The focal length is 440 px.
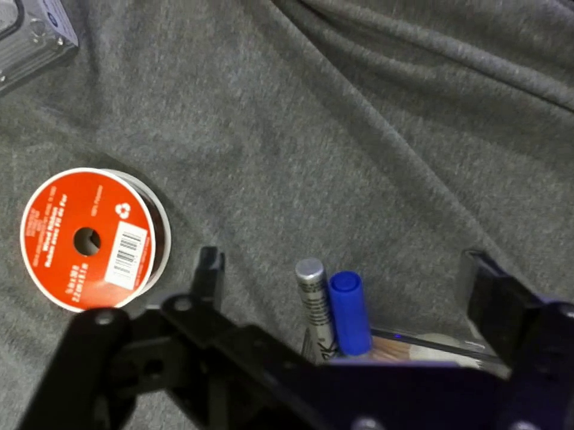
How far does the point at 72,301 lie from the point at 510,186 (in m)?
0.308

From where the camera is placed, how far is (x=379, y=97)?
11.57 inches

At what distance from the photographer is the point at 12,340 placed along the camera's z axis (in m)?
0.337

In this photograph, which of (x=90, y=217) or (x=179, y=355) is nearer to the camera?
(x=179, y=355)

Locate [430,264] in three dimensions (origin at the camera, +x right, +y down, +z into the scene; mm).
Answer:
(97, 34, 305)

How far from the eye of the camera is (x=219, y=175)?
1.019 feet

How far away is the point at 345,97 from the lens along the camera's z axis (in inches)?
11.46

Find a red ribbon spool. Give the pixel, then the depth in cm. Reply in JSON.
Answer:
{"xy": [66, 239], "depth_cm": 30.1}

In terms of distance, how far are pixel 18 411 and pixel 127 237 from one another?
19.0 centimetres

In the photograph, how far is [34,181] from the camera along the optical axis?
32.7 cm

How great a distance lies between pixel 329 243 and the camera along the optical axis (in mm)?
310

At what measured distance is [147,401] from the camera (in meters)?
0.336

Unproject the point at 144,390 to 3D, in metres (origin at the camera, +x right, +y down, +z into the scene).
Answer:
(-0.037, 0.045, 0.111)

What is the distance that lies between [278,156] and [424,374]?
22.6 centimetres

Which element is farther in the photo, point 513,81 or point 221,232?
point 221,232

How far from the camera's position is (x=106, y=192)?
29.6cm

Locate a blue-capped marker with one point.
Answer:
[351, 311]

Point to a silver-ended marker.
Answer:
(314, 292)

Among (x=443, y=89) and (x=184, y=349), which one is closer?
(x=184, y=349)

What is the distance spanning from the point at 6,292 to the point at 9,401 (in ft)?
0.306
